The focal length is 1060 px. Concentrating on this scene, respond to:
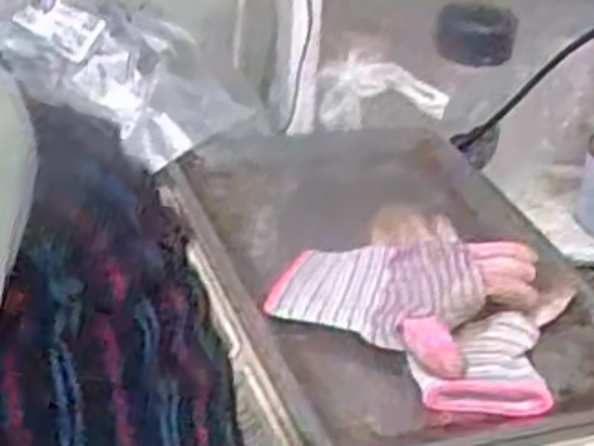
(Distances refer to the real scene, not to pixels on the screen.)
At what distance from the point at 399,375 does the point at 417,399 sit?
2.1 cm

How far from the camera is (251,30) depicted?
100.3 cm

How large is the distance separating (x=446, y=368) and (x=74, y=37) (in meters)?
0.395

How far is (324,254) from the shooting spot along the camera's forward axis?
68.2 cm

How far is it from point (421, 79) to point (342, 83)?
64 mm

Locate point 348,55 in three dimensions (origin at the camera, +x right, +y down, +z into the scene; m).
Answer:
(0.041, -0.134, 0.849)

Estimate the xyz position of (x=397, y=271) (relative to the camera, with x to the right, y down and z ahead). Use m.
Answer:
(0.064, 0.031, 0.669)

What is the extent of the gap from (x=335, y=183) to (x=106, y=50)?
21.0 cm

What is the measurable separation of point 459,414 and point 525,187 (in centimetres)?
41.2

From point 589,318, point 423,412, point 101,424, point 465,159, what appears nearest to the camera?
point 101,424

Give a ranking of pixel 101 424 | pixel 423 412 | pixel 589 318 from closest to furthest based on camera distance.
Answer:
pixel 101 424 < pixel 423 412 < pixel 589 318

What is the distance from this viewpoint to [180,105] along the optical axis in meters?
0.804

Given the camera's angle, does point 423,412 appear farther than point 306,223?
No

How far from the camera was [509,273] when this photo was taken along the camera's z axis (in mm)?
656

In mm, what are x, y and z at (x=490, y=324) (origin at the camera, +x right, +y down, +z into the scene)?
(118, 62, 646)

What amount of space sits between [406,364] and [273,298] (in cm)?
9.1

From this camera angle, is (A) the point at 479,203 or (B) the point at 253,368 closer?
(B) the point at 253,368

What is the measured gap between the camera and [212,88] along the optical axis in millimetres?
810

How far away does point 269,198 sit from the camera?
0.800 meters

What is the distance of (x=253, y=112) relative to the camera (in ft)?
2.751

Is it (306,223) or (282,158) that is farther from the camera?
(282,158)

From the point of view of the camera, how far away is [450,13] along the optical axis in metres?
0.808

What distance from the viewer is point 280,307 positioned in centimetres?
64.3
